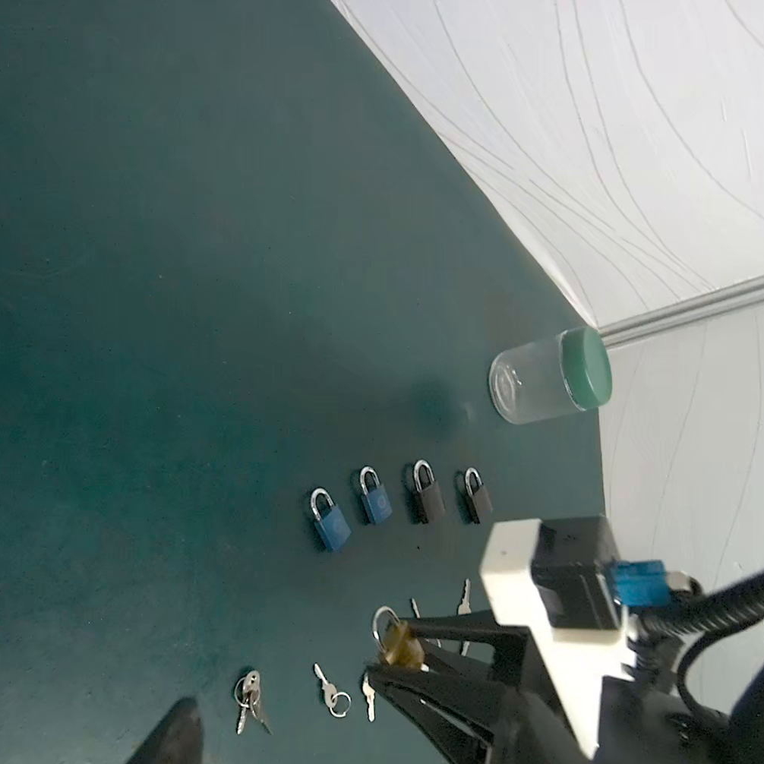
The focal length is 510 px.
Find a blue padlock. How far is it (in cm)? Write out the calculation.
Pixel: (329, 523)
Endpoints: (314, 490), (341, 546)
Apparent size = √((341 − 314)² + (546 − 490)²) = 62 px
Actual size ≈ 4.3 cm
Depth = focal length × actual size / apparent size = 510 × 4.3 / 62 = 35.4 cm
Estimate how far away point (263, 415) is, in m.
0.355
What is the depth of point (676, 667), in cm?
21.5
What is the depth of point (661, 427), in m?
0.842
